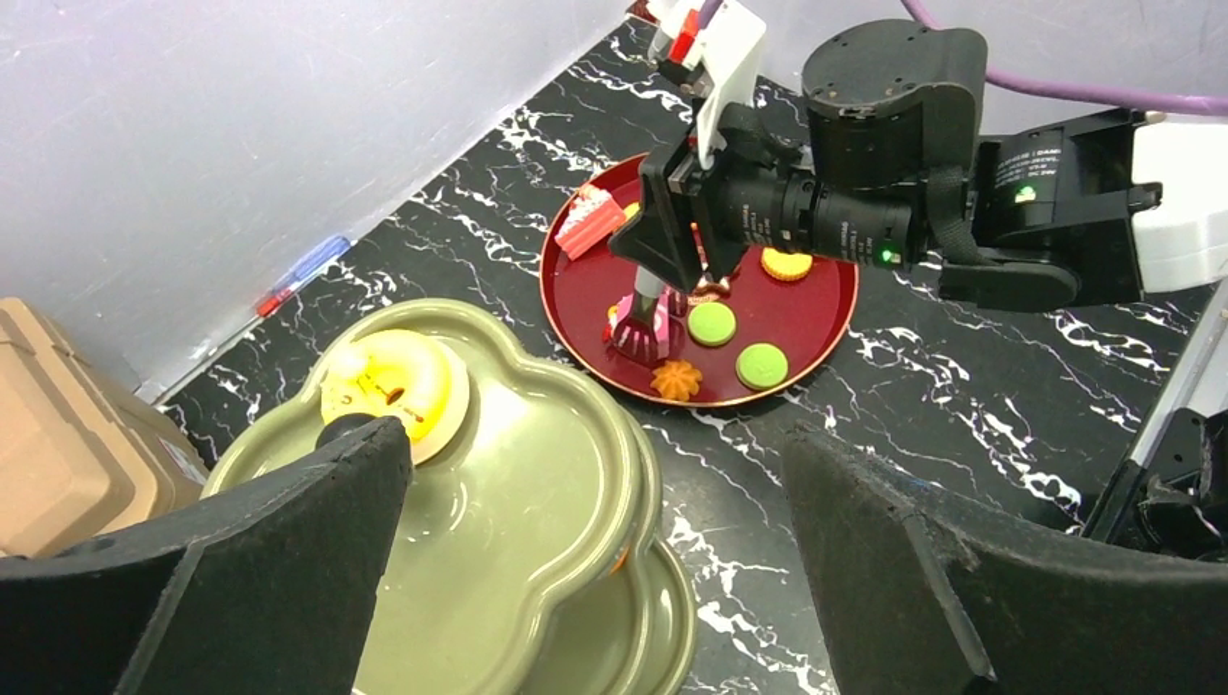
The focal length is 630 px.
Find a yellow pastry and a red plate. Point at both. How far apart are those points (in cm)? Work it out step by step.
Yellow pastry: pixel (394, 375), depth: about 28.8 cm
Red plate: pixel (795, 314), depth: about 59.2 cm
Offset in the image plane: about 28.2 cm
Depth offset = 59.2 - 28.8 = 30.4 cm
Total distance = sqrt(offset in the image plane^2 + depth offset^2) = sqrt(28.2^2 + 30.4^2) = 41.5 cm
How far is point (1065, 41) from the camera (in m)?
0.541
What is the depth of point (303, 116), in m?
0.589
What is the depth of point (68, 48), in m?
0.439
